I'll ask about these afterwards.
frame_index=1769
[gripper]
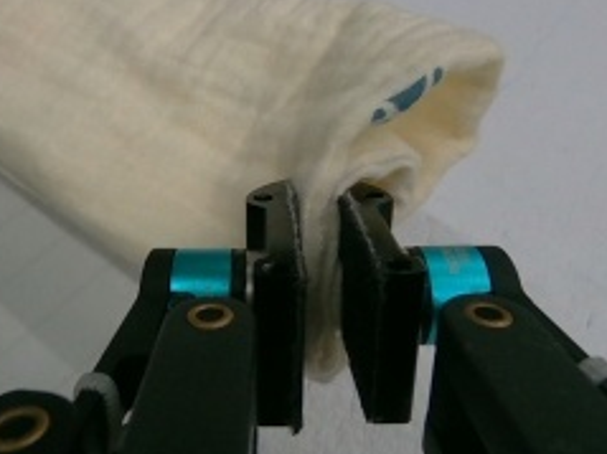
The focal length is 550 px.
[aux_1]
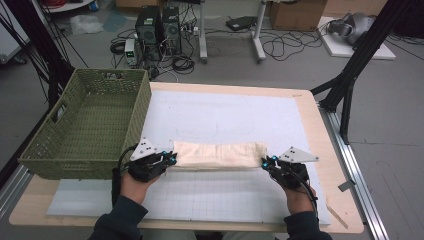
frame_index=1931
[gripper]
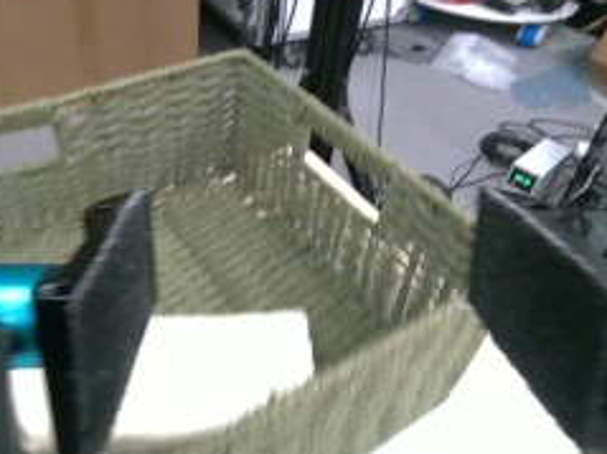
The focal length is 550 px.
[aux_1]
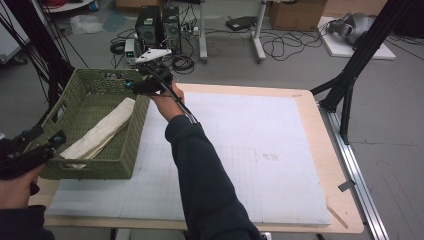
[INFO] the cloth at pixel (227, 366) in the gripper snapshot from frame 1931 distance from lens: 30.3 cm
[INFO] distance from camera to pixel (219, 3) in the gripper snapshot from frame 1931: 214.5 cm
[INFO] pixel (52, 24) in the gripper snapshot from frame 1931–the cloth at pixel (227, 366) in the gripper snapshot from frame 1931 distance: 152.0 cm
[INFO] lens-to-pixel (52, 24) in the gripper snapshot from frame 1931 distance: 149.7 cm
